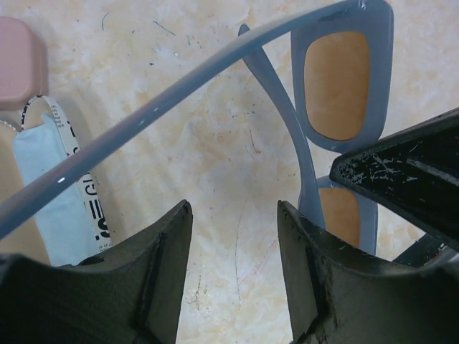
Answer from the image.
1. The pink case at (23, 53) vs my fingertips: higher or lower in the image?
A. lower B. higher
B.
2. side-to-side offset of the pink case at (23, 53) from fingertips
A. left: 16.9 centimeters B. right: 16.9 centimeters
A.
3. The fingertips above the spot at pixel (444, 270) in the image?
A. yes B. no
A.
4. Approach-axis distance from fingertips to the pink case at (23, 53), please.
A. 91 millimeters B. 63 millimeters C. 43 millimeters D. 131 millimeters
D.
